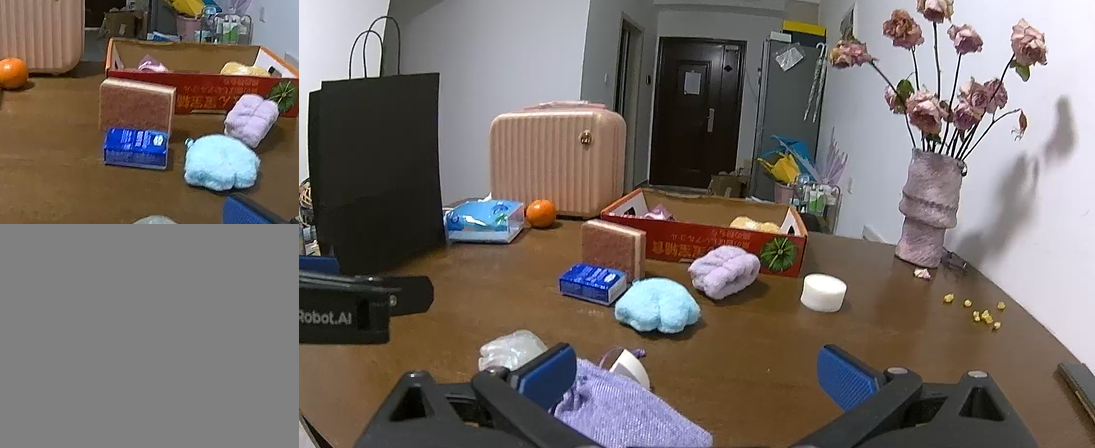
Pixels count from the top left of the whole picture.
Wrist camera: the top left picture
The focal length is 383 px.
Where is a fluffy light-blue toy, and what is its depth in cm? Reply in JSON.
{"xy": [221, 161], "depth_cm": 39.5}
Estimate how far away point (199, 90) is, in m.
0.571
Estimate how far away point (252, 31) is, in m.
2.176
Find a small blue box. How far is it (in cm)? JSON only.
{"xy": [136, 148], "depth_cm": 43.8}
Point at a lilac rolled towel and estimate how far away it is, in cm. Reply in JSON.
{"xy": [251, 117], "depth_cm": 48.3}
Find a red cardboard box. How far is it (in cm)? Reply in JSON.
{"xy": [207, 79], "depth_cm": 56.2}
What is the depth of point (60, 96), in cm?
65.9
